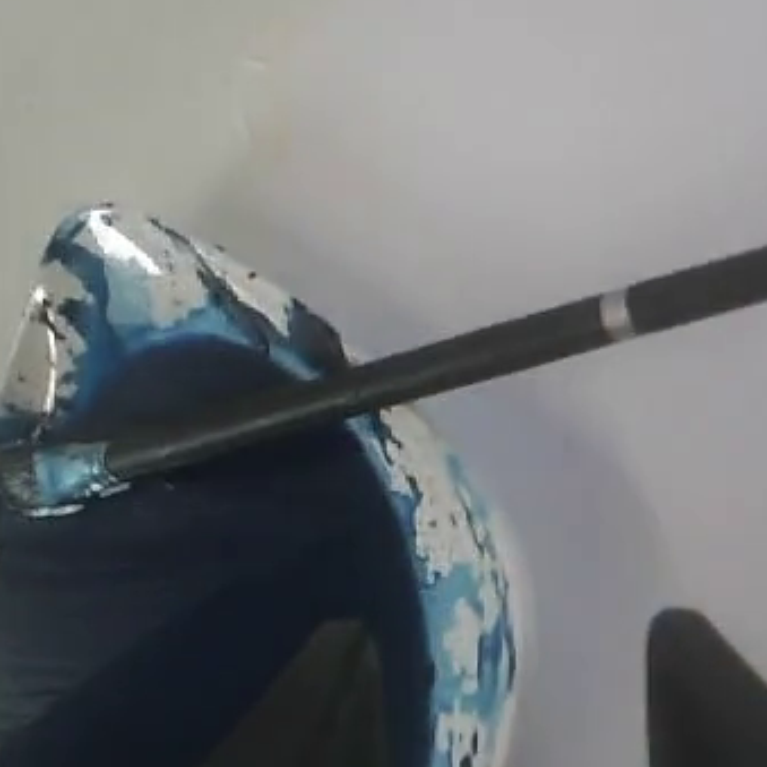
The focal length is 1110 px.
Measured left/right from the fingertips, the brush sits 141mm left.
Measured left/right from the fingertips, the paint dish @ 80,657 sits 123mm left.
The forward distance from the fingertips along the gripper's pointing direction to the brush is 227mm.
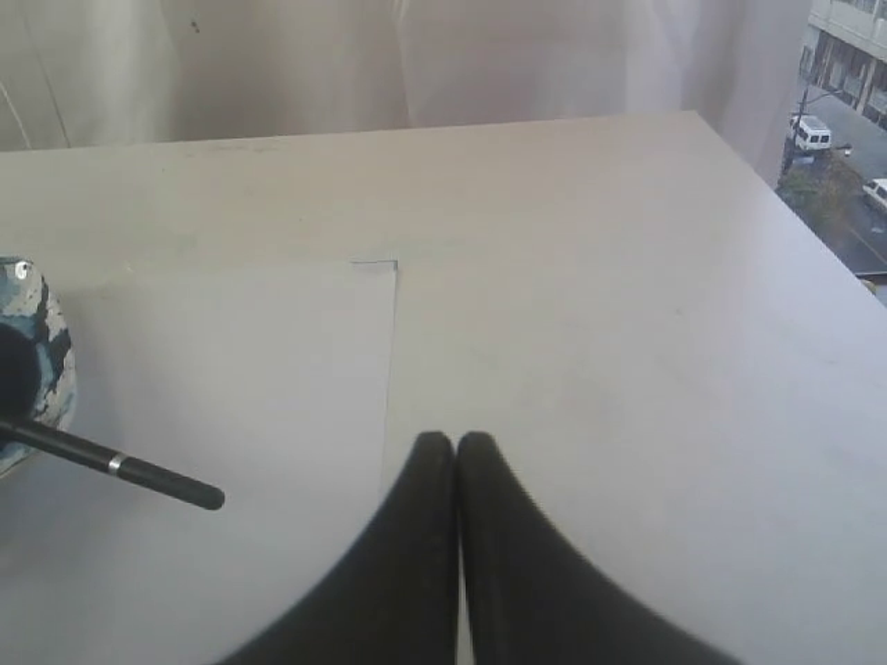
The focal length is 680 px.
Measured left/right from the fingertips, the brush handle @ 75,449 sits 156mm left.
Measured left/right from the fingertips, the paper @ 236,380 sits 118mm left.
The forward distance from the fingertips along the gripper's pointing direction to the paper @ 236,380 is 258mm.
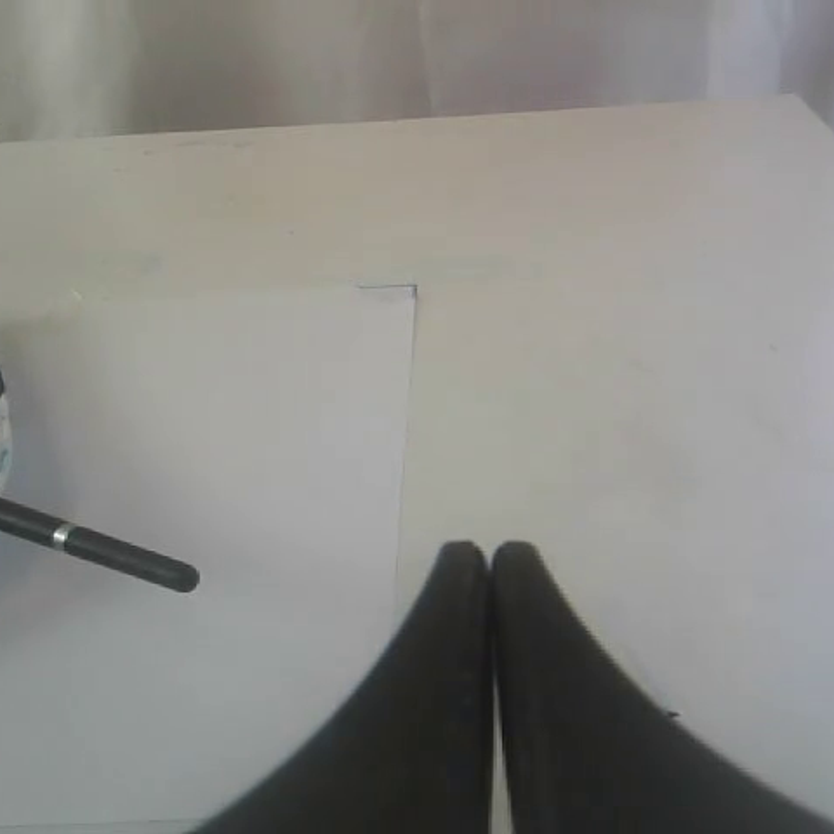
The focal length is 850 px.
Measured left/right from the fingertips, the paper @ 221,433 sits 114mm left.
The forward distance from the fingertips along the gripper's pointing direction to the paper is 262mm.
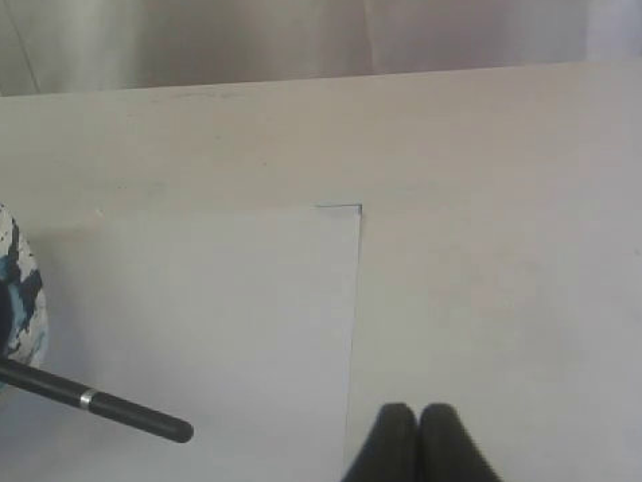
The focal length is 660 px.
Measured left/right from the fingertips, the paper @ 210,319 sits 114mm left.
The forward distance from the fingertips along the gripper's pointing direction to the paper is 262mm.
